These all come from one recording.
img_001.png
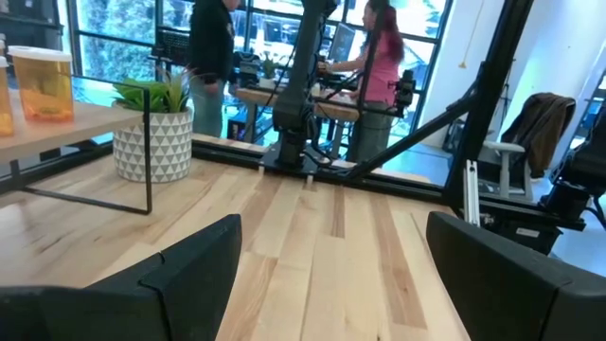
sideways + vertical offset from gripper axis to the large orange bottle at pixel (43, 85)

Left by 258 millimeters; up by 36 millimeters

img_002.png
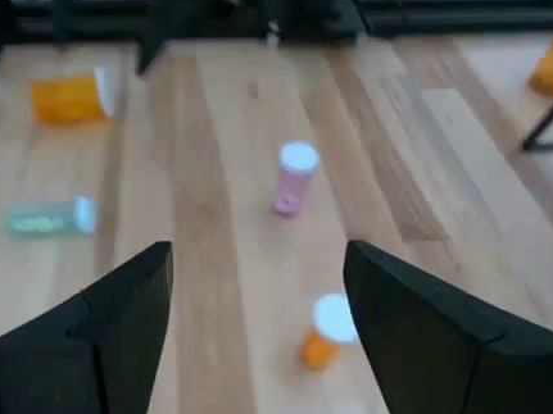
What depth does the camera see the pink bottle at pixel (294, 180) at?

298 millimeters

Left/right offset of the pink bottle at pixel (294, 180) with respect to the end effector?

Right by 41 millimeters

